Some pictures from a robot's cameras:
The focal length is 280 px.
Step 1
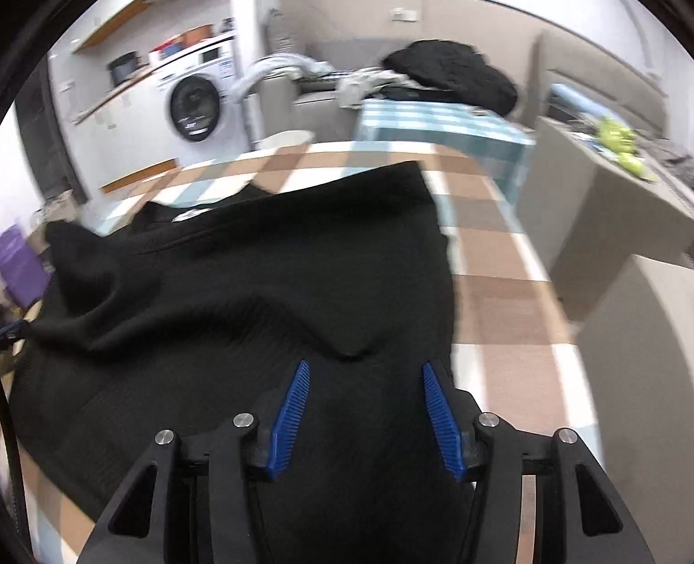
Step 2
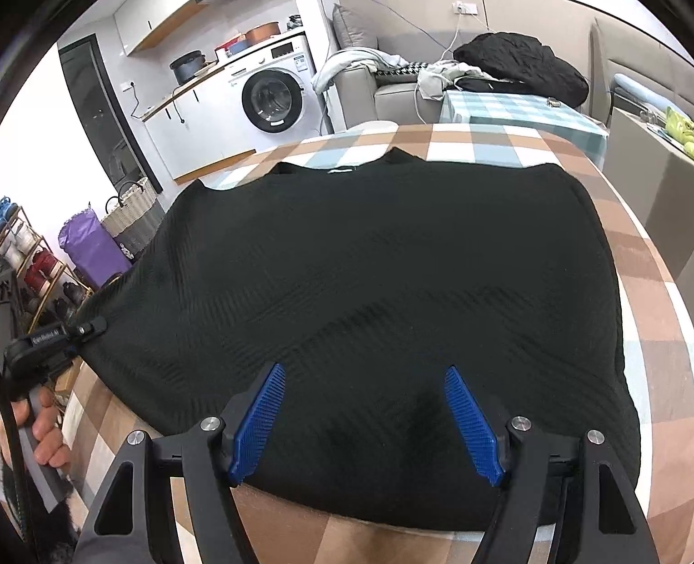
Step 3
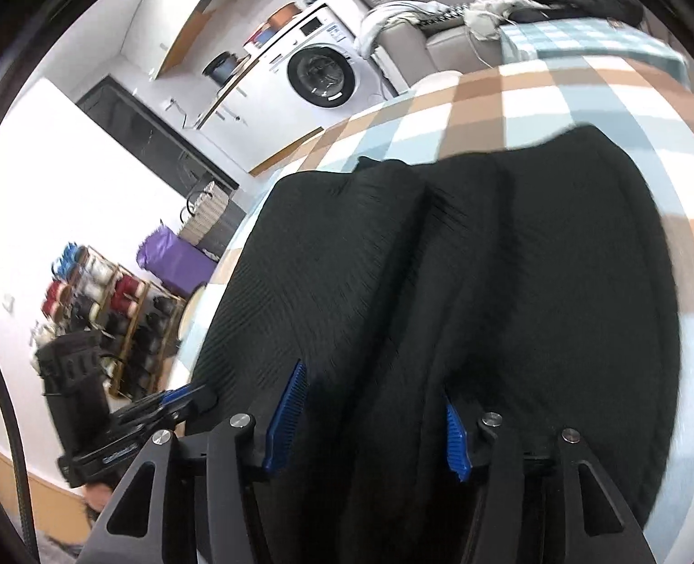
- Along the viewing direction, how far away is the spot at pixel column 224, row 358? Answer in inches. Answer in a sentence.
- The spot at pixel column 224, row 358 lies at roughly 5.9 in from the camera.
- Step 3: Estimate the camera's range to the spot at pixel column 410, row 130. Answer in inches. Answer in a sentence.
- The camera is separated from the spot at pixel column 410, row 130 by 12.3 in.
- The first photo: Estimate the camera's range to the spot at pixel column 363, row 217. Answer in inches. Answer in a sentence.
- Measured from the camera, the spot at pixel column 363, row 217 is 9.7 in away.
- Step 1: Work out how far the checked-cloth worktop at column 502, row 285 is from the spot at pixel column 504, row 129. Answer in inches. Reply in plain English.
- Straight-line distance, the checked-cloth worktop at column 502, row 285 to the spot at pixel column 504, row 129: 44.2 in.
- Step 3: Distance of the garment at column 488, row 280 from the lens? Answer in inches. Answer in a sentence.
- Seen from the camera, the garment at column 488, row 280 lies at a depth of 4.7 in.
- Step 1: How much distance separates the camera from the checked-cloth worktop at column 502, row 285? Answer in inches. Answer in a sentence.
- The distance between the lens and the checked-cloth worktop at column 502, row 285 is 8.3 in.
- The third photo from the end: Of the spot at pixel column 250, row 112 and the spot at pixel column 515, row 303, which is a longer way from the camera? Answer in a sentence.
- Comparing the spot at pixel column 250, row 112 with the spot at pixel column 515, row 303, the object at greater depth is the spot at pixel column 250, row 112.
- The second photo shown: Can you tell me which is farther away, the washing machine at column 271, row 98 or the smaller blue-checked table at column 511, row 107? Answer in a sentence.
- For the washing machine at column 271, row 98 versus the smaller blue-checked table at column 511, row 107, the deeper object is the washing machine.
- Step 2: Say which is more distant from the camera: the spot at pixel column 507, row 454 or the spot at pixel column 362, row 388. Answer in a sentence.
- Between the spot at pixel column 362, row 388 and the spot at pixel column 507, row 454, the one that lies farther from the camera is the spot at pixel column 362, row 388.
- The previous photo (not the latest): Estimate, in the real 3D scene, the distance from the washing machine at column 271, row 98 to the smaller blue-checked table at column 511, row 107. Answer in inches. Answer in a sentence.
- The direct distance between the washing machine at column 271, row 98 and the smaller blue-checked table at column 511, row 107 works out to 70.8 in.
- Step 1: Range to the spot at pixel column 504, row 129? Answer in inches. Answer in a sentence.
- From the lens, the spot at pixel column 504, row 129 is about 36.8 in away.
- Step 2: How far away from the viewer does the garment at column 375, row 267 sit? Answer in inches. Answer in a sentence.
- The garment at column 375, row 267 is at a depth of 8.5 in.
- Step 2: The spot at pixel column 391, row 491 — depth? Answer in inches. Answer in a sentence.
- As far as I can tell, the spot at pixel column 391, row 491 is 4.3 in from the camera.
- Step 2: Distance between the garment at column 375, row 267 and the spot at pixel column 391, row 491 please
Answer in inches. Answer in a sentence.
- Taking depth into account, the garment at column 375, row 267 and the spot at pixel column 391, row 491 are 6.2 in apart.
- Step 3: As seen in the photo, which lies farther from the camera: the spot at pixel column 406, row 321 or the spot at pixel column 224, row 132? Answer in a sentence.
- Comparing how far the spot at pixel column 406, row 321 and the spot at pixel column 224, row 132 are from the camera, the farther is the spot at pixel column 224, row 132.
